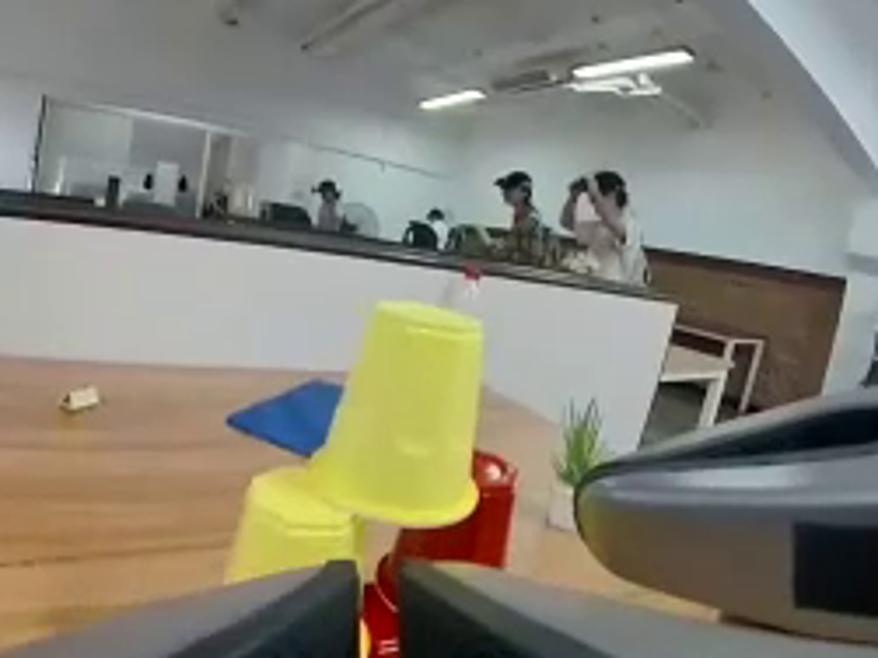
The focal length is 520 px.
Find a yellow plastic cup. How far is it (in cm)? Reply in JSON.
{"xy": [400, 449], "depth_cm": 19.1}
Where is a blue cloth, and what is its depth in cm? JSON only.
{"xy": [299, 418], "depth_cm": 66.7}
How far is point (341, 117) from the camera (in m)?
5.423
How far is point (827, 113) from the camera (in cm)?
213.8
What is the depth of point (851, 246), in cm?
326.8
